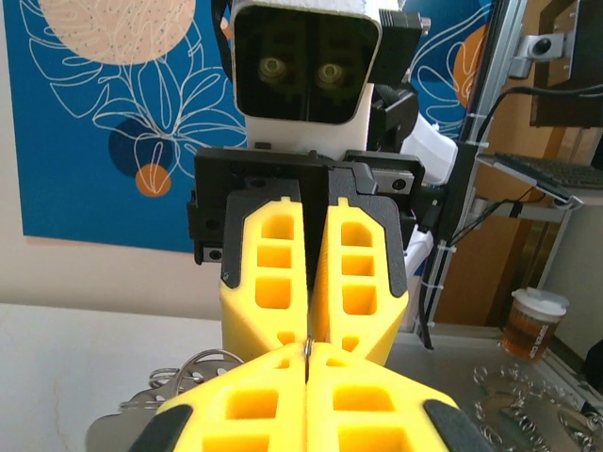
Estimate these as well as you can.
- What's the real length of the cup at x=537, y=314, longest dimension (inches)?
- 5.6 inches
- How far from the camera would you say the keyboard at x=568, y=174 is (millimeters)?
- 619 millimeters
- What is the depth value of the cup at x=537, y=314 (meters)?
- 0.716 meters
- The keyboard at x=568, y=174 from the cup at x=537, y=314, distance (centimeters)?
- 27.8 centimeters
